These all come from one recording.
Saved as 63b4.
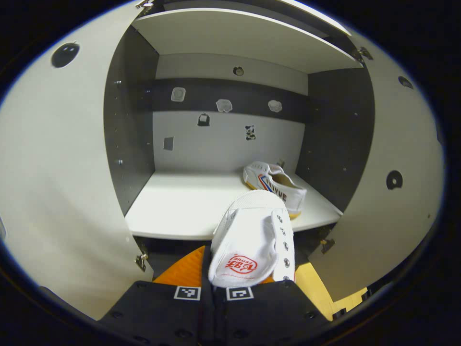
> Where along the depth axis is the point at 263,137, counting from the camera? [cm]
approx. 44.6 cm
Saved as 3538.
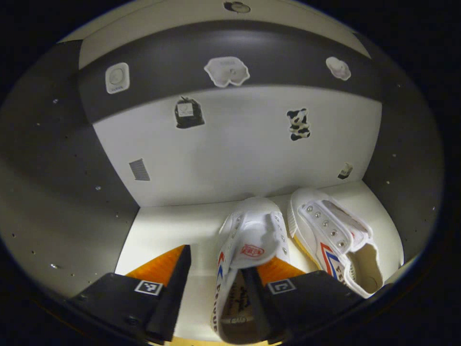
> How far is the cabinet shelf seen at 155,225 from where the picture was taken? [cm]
approx. 21.8 cm
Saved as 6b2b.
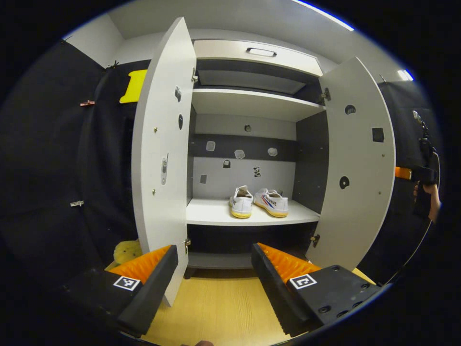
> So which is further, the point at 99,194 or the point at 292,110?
the point at 99,194
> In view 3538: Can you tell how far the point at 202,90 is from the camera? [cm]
approx. 14.0 cm
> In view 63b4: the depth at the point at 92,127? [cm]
approx. 11.0 cm
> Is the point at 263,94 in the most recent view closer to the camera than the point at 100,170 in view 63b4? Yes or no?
no
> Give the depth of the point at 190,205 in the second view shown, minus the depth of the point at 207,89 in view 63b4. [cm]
-9.3 cm
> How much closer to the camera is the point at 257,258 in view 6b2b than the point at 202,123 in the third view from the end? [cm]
27.4 cm
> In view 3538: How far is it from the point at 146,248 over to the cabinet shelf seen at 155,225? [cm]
approx. 4.8 cm
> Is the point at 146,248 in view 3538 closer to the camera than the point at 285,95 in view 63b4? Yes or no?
yes
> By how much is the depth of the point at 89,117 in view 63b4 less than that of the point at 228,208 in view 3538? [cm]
14.3 cm
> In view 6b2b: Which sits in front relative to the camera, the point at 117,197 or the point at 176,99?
the point at 176,99
